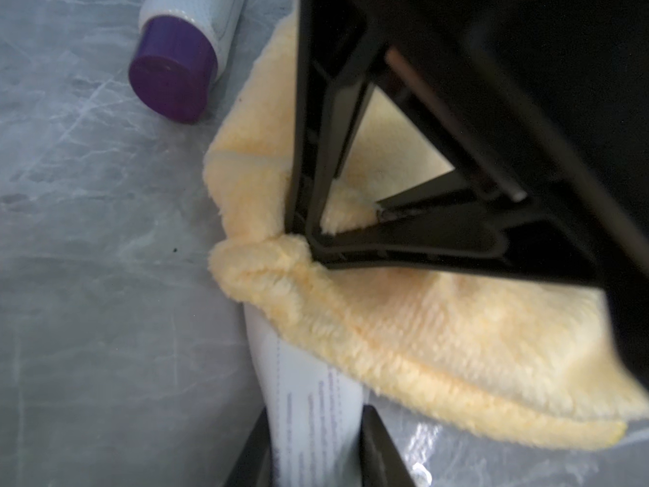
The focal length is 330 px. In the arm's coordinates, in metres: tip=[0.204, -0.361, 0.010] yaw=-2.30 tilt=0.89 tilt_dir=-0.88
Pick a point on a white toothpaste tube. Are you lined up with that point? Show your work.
White toothpaste tube: at (302, 383)
Where the gripper would land, going straight down: (323, 421)
Error right in the image: about -0.008 m
Error up in the image: about 0.009 m
Image right, in the arm's axes = (cos(yaw), sin(yaw)) = (cos(-2.30), sin(-2.30)) = (-0.666, -0.746)
Image up, in the arm's axes = (-sin(yaw), cos(yaw)) = (0.746, -0.666)
Move = error right * image right + error up * image up = -0.008 * (-0.666, -0.746) + 0.009 * (0.746, -0.666) = (0.012, 0.000) m
New position = tip + move = (0.204, -0.361) + (0.012, 0.000) = (0.216, -0.361) m
Distance to move = sqrt(0.012^2 + 0.000^2) = 0.012 m
Lined up (within 0.02 m)? 0.012 < 0.02, so yes
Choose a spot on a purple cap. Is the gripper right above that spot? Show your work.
Purple cap: at (175, 68)
Where the gripper would land, going straight down: (323, 421)
Error right in the image: about -0.052 m
Error up in the image: about 0.099 m
Image right, in the arm's axes = (cos(yaw), sin(yaw)) = (cos(-2.30), sin(-2.30)) = (-0.666, -0.746)
Image up, in the arm's axes = (-sin(yaw), cos(yaw)) = (0.746, -0.666)
Move = error right * image right + error up * image up = -0.052 * (-0.666, -0.746) + 0.099 * (0.746, -0.666) = (0.108, -0.027) m
New position = tip + move = (0.204, -0.361) + (0.108, -0.027) = (0.312, -0.388) m
Distance to move = sqrt(0.108^2 + (-0.027)^2) = 0.111 m
Lined up (within 0.02 m)? 0.111 >= 0.02, so no
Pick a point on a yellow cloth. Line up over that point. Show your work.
Yellow cloth: at (445, 343)
Where the gripper would land, going straight down: (323, 421)
Error right in the image: about 0.028 m
Error up in the image: about 0.018 m
Image right, in the arm's axes = (cos(yaw), sin(yaw)) = (cos(-2.30), sin(-2.30)) = (-0.666, -0.746)
Image up, in the arm's axes = (-sin(yaw), cos(yaw)) = (0.746, -0.666)
Move = error right * image right + error up * image up = 0.028 * (-0.666, -0.746) + 0.018 * (0.746, -0.666) = (-0.005, -0.033) m
New position = tip + move = (0.204, -0.361) + (-0.005, -0.033) = (0.199, -0.394) m
Distance to move = sqrt((-0.005)^2 + (-0.033)^2) = 0.033 m
Lined up already (within 0.02 m)? 0.033 >= 0.02, so no
